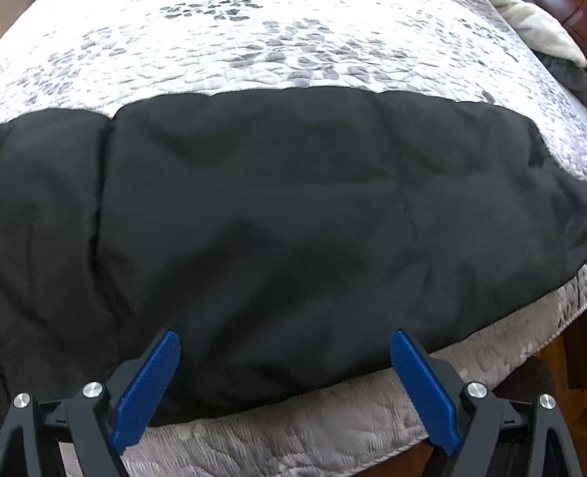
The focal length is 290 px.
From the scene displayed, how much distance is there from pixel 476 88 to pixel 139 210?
457mm

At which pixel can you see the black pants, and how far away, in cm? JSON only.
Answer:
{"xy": [264, 211], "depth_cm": 13.6}

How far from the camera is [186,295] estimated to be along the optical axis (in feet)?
0.402

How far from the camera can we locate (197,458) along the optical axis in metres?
0.121

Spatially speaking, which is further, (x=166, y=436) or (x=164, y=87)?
(x=164, y=87)

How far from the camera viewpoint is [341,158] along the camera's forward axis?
0.511 feet

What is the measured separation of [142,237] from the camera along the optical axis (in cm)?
12.4

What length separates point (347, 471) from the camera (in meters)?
0.133

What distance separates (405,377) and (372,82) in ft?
0.932

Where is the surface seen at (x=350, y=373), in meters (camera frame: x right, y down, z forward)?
(0.028, 0.066, 0.127)

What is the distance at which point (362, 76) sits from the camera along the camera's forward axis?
0.271 meters

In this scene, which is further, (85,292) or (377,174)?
(377,174)

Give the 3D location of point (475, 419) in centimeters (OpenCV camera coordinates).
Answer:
(5.0, 4.7, 5.3)

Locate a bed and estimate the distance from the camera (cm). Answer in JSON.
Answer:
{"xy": [264, 45], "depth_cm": 28.1}

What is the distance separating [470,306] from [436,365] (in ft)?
0.271

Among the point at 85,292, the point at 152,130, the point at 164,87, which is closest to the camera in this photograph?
the point at 85,292

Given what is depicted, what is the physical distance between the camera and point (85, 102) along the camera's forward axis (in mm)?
213

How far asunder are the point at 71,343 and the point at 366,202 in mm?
181

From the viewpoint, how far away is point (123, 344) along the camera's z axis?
4.68 inches
